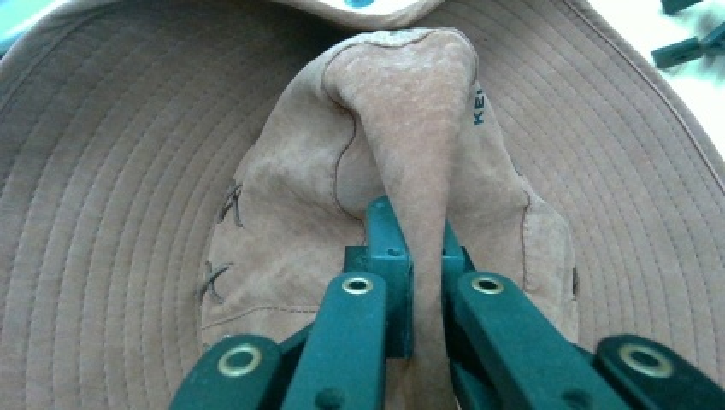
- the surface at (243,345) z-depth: 2 inches
